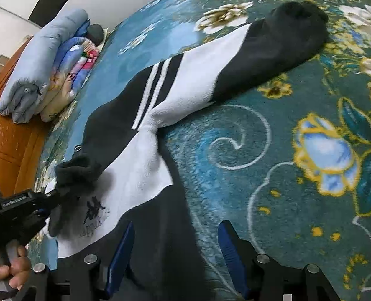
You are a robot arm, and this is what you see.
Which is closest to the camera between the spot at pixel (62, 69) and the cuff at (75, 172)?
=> cuff at (75, 172)
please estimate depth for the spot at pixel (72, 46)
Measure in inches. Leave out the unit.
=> 30.4
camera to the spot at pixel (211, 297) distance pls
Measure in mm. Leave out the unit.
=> 136
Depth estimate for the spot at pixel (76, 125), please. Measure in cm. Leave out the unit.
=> 59.8
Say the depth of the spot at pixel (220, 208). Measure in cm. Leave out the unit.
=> 17.9
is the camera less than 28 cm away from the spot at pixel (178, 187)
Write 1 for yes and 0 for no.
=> 1
